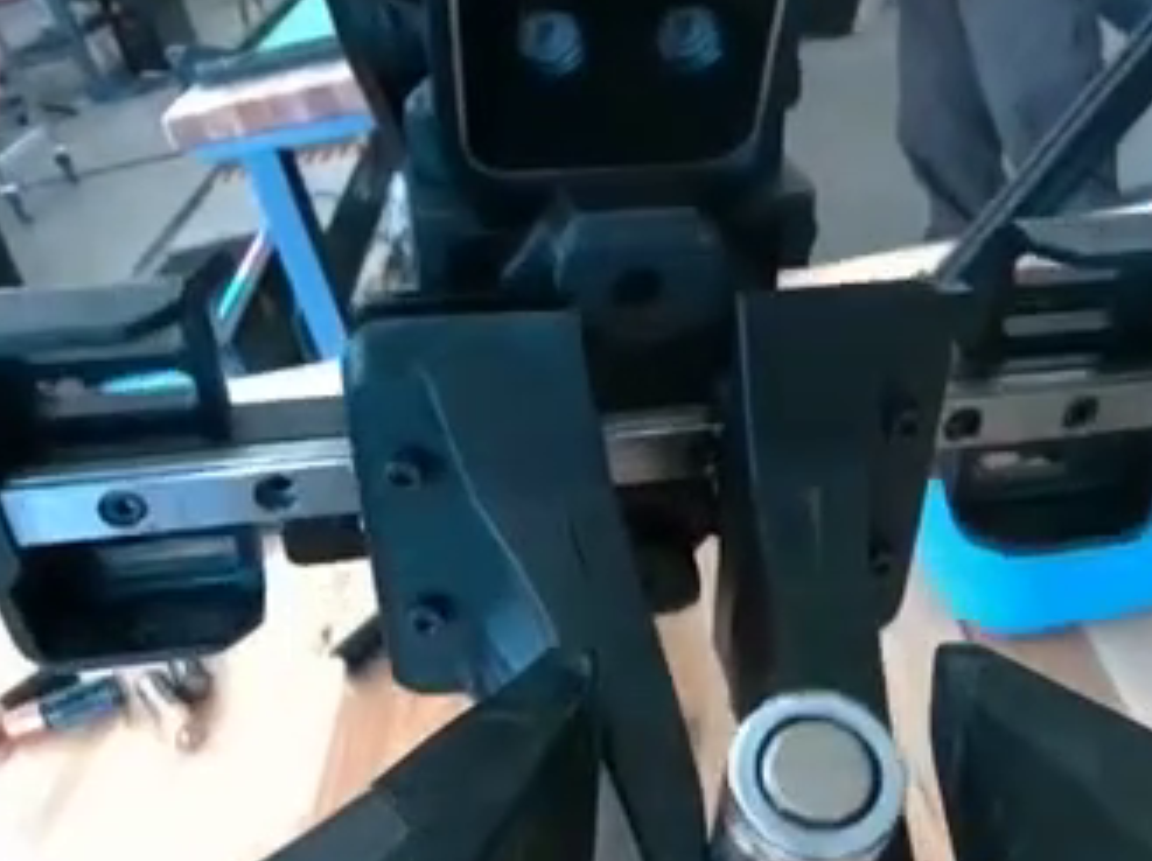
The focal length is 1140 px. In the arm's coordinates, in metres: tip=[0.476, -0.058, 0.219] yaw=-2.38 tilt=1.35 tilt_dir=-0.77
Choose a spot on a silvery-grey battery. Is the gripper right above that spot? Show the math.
Silvery-grey battery: at (817, 771)
Going straight down, the gripper lands: below the image
Error right in the image: about 0.003 m
Error up in the image: about -0.018 m (measured in the arm's xy plane; from this camera angle, the point appears above the landing spot)
Image right, in the arm's axes = (cos(yaw), sin(yaw)) = (cos(-2.38), sin(-2.38)) = (-0.724, -0.690)
Image up, in the arm's axes = (-sin(yaw), cos(yaw)) = (0.690, -0.724)
Move = error right * image right + error up * image up = 0.003 * (-0.724, -0.690) + (-0.018) * (0.690, -0.724) = (-0.015, 0.011) m
Goal = tip + move = (0.476, -0.058) + (-0.015, 0.011) = (0.461, -0.047) m
Distance to move = sqrt((-0.015)^2 + 0.011^2) = 0.019 m
Lined up (within 0.02 m)? 0.019 < 0.02, so yes
